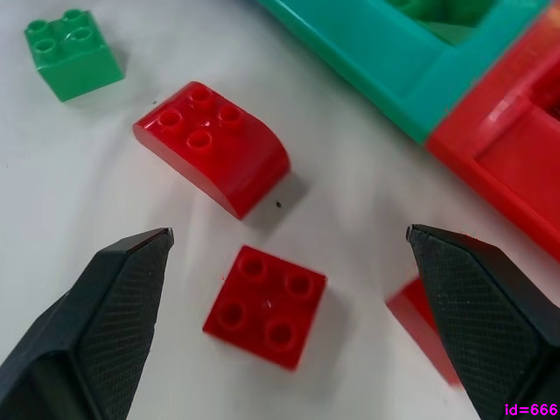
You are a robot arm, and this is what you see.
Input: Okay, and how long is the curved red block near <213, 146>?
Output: Around 0.06 m.
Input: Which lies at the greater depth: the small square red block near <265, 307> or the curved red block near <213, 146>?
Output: The curved red block.
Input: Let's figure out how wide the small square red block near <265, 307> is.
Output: Around 0.03 m.
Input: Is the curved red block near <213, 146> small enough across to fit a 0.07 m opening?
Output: Yes.
